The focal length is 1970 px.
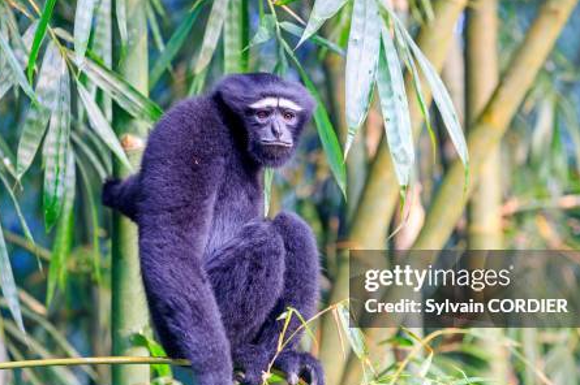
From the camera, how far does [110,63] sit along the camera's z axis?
5975 mm

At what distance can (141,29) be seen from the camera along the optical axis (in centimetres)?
625

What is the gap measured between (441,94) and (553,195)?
627 cm

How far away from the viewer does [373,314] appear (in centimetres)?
728

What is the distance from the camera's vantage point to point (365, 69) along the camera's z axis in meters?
4.57

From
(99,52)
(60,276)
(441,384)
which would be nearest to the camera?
(441,384)

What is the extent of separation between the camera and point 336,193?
11385 millimetres

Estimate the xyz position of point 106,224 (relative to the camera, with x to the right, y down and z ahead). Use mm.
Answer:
(-1014, 176, 10853)

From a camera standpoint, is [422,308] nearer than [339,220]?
Yes

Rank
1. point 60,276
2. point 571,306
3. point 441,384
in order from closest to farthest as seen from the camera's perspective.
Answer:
1. point 441,384
2. point 60,276
3. point 571,306

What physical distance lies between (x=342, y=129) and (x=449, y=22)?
141 cm

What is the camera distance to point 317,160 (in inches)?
459

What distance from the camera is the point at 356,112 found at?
4.46 metres

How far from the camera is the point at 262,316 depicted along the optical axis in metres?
5.81

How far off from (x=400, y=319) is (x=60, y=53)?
2.12m

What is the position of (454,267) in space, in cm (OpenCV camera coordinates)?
(67, 31, 806)

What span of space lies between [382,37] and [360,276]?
8.85ft

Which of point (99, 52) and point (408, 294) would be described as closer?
point (99, 52)

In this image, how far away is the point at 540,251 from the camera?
10.2m

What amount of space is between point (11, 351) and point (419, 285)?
246 centimetres

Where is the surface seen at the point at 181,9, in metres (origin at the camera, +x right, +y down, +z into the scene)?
(-0.62, -1.04, 11.19)

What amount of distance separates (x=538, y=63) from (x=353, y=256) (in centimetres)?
100

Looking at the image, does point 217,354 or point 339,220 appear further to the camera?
point 339,220
